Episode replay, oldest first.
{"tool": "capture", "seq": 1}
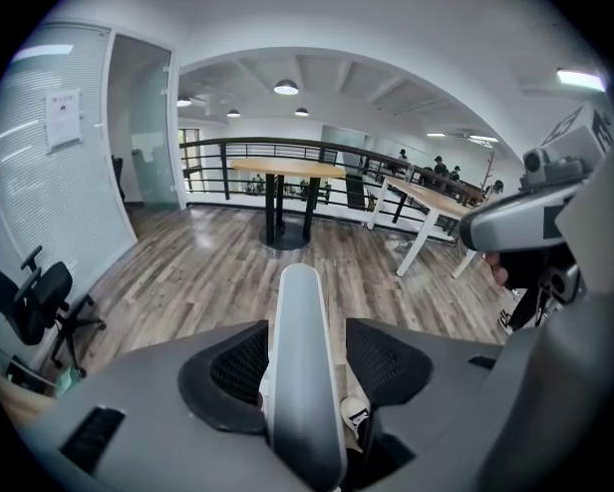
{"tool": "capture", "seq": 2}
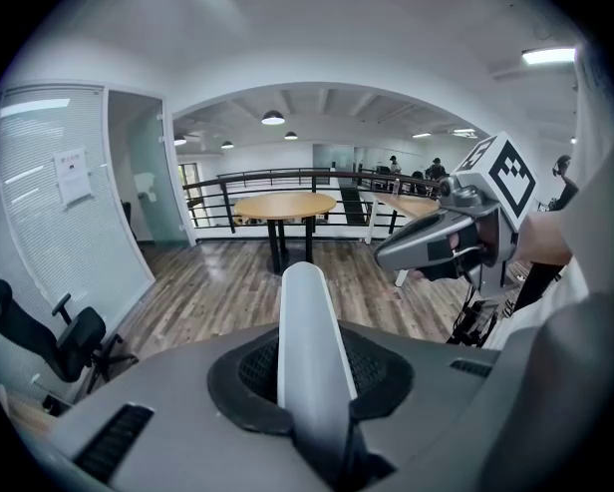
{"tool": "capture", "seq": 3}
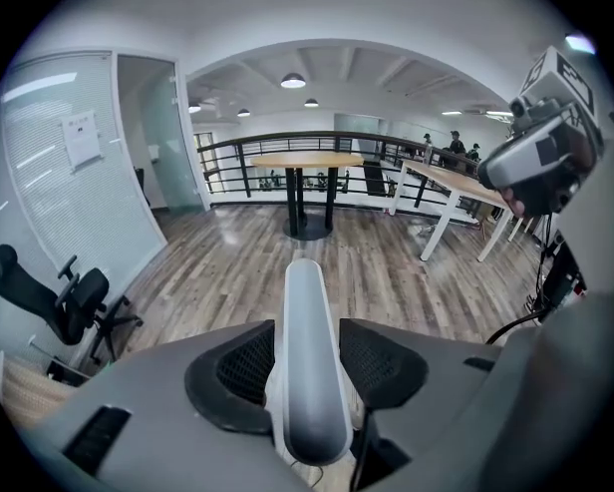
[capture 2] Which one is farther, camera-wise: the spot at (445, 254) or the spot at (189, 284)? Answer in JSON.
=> {"estimate": "spot at (189, 284)"}
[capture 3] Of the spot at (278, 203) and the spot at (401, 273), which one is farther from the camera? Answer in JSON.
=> {"estimate": "spot at (278, 203)"}
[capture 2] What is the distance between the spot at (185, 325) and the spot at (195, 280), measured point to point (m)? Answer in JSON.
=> {"estimate_m": 0.62}
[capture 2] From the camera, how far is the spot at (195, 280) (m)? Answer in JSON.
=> {"estimate_m": 1.50}
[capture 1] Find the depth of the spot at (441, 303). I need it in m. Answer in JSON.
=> {"estimate_m": 1.07}
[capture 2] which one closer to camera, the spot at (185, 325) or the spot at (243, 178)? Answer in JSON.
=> {"estimate": "spot at (185, 325)"}
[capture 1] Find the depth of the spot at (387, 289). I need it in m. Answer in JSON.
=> {"estimate_m": 1.16}
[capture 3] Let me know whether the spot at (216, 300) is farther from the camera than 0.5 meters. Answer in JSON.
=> {"estimate": true}
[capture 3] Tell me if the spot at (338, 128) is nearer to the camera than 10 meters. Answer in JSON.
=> {"estimate": true}
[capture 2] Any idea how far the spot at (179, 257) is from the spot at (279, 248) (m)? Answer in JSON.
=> {"estimate_m": 1.57}
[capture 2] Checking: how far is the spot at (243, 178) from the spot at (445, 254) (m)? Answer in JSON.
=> {"estimate_m": 2.36}
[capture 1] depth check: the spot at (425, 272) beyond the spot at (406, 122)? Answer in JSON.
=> {"estimate": false}
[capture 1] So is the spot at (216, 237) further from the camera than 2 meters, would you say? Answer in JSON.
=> {"estimate": false}
